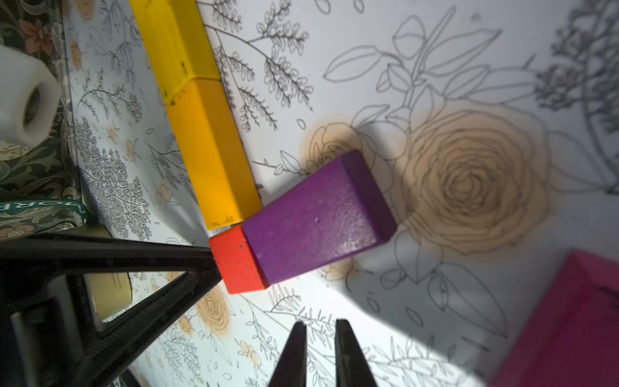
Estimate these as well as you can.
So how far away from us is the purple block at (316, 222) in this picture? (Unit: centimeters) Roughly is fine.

8 cm, roughly.

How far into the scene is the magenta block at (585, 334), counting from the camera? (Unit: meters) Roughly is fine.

The camera is 0.06 m from the magenta block at (585, 334).

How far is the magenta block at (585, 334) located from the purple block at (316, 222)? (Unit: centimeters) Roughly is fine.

Somewhere around 8 cm.

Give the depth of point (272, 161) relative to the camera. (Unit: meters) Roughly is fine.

Roughly 0.11 m.

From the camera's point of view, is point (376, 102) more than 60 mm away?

yes

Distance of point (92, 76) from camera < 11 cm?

no

